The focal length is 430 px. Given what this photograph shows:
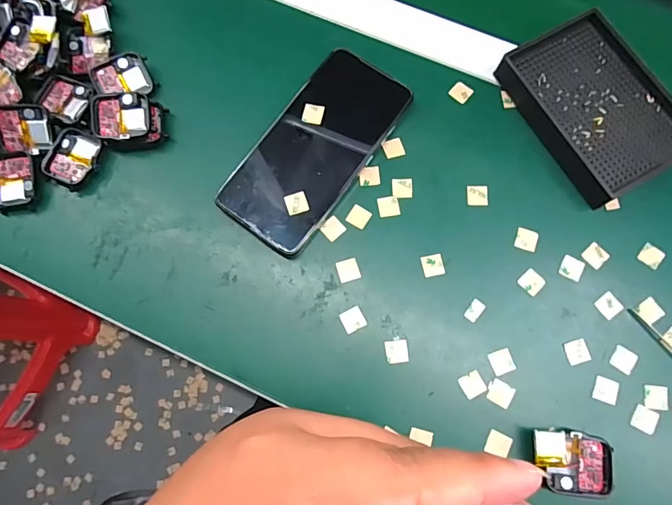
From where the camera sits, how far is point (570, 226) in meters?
0.327

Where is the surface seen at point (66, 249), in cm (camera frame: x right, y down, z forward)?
(-20.5, -0.2, 32.9)

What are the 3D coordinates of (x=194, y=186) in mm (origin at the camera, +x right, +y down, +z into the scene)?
(-112, -52, 341)

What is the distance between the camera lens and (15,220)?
33.1cm

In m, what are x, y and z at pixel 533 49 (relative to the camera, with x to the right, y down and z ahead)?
(0.157, -0.161, 0.342)

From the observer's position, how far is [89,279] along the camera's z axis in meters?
0.324

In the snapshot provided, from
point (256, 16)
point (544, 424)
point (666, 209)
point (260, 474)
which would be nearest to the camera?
point (260, 474)

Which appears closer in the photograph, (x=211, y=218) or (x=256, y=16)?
(x=211, y=218)

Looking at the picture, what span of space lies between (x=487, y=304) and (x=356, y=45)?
241mm

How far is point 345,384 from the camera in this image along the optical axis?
0.304 metres

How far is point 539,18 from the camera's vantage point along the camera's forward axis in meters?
0.359

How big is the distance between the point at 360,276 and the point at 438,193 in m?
0.089

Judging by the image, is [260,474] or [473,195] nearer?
[260,474]

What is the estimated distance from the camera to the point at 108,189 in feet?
1.115

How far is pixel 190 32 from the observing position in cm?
37.4

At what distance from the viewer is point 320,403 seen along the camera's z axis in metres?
0.302

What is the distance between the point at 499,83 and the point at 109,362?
1.004 meters

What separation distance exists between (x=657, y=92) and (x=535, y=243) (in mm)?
151

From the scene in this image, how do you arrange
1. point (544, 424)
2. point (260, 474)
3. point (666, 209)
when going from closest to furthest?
point (260, 474)
point (544, 424)
point (666, 209)

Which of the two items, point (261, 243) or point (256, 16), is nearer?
point (261, 243)

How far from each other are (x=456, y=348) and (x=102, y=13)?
1.263 ft

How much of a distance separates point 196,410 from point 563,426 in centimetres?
86.9

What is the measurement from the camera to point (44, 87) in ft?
1.141
